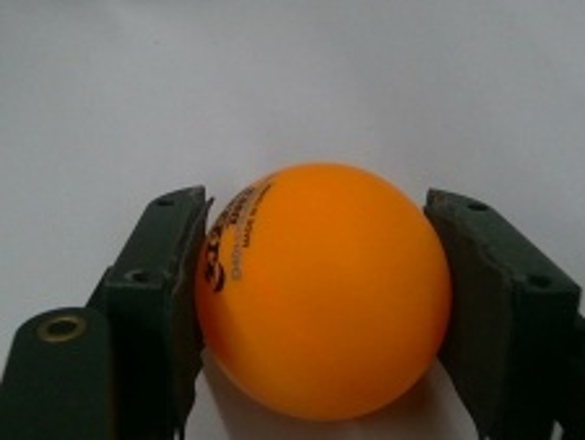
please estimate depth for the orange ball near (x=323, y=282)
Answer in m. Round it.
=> 0.06 m
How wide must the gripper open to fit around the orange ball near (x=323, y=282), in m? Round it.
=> 0.03 m
